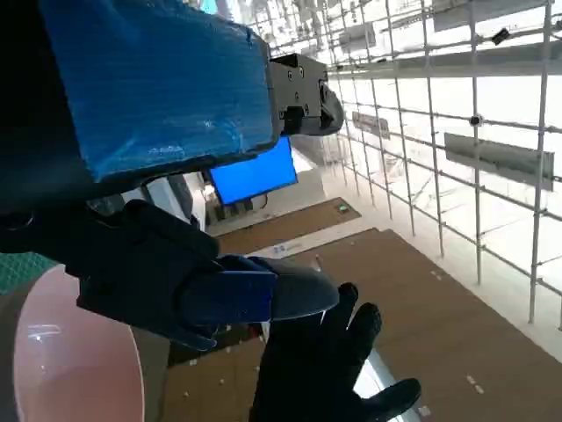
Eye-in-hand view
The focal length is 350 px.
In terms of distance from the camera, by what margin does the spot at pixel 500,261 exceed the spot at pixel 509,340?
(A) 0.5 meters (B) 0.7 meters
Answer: B
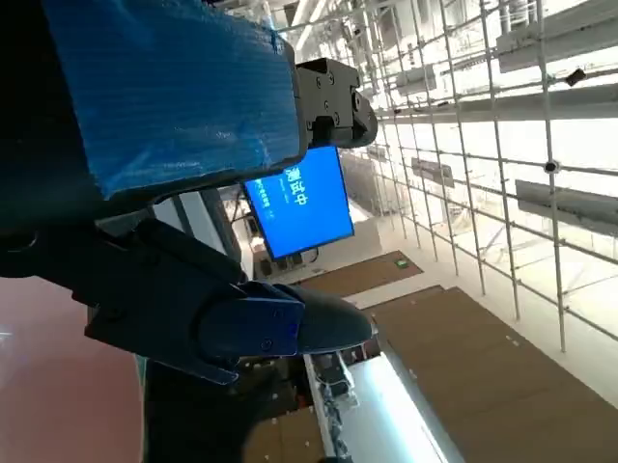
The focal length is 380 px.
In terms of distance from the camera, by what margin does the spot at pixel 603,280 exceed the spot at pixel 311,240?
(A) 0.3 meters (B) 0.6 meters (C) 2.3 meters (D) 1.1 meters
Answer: D
